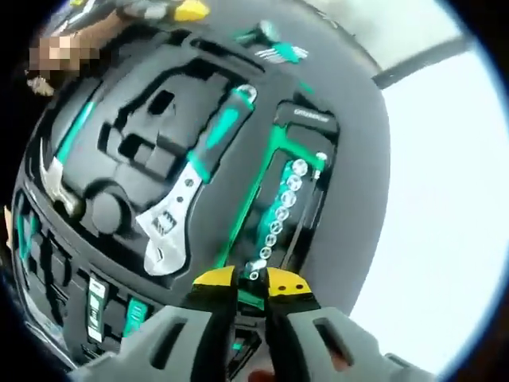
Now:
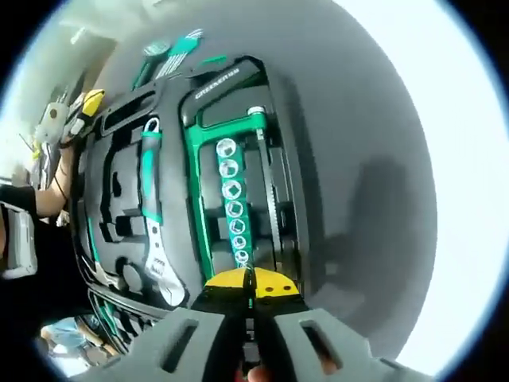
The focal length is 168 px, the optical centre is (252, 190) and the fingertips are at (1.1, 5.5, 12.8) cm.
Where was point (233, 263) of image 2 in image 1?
[252, 255]
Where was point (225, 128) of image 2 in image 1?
[299, 151]
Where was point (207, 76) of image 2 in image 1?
[305, 102]
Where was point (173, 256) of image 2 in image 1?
[195, 222]
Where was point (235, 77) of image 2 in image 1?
[323, 124]
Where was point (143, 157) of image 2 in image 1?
[225, 110]
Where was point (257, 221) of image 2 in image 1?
[285, 231]
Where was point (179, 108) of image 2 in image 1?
[278, 105]
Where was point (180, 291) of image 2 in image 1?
[178, 261]
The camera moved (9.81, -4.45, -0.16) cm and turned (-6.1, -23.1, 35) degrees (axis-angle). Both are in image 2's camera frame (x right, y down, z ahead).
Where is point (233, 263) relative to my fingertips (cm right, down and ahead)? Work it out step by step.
In image 1: (252, 255)
Lens distortion: small
Corrected for the turn = (252, 255) rotated by (6.1, 23.1, -35) degrees = (355, 209)
Disparity in x = 355 - 233 = 122 px
Pixels from centre = 355 - 252 = 103 px
Depth = (focal length * move right - pixels from centre * move ahead) / disparity = (168 * 9.81 - 103 * (-0.16)) / 122 = (1648.08 - (-16.48)) / 122 = 1664.56 / 122 = 13.6 cm
Right of the camera ~ -1.7 cm
Down from the camera ~ 6.4 cm
Offset = (right, down, depth) - fingertips = (-1.7, 6.4, 13.6) - (1.1, 5.5, 12.8) = (-2.8, 0.9, 0.8) cm
Between the fingers? maybe
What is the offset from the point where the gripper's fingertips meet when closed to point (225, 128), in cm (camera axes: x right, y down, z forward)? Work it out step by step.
In image 1: (299, 151)
Lens distortion: small
Corrected for the turn = (299, 151) rotated by (6.1, 23.1, -35) degrees = (337, 75)
Disparity in x = 337 - 225 = 112 px
Pixels from centre = 337 - 252 = 85 px
Depth = (focal length * move right - pixels from centre * move ahead) / disparity = (168 * 9.81 - 85 * (-0.16)) / 112 = (1648.08 - (-13.6)) / 112 = 1661.68 / 112 = 14.8 cm
Right of the camera ~ -2.5 cm
Down from the camera ~ -5.8 cm
Offset = (right, down, depth) - fingertips = (-2.5, -5.8, 14.8) - (1.1, 5.5, 12.8) = (-3.6, -11.3, 2.0) cm
Between the fingers? no
